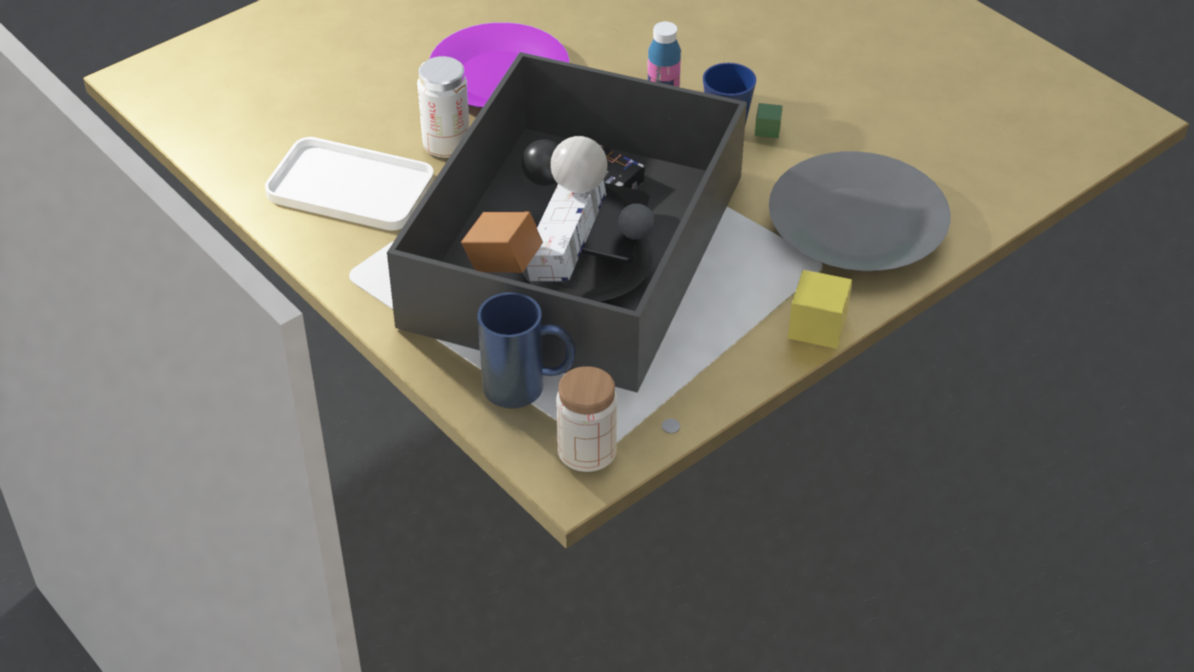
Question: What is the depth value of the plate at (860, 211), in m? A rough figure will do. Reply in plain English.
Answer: Around 2.2 m.

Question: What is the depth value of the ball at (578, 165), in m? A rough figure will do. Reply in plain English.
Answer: Around 2.1 m.

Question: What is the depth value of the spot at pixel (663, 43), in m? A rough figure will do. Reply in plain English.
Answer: Around 2.3 m.

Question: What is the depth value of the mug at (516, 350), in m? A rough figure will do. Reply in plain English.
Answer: Around 1.9 m.

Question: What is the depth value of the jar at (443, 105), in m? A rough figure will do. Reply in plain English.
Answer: Around 2.2 m.

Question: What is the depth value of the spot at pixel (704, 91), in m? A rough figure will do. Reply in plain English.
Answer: Around 2.3 m.

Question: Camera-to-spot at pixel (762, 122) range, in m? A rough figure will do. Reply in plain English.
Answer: Approximately 2.3 m.

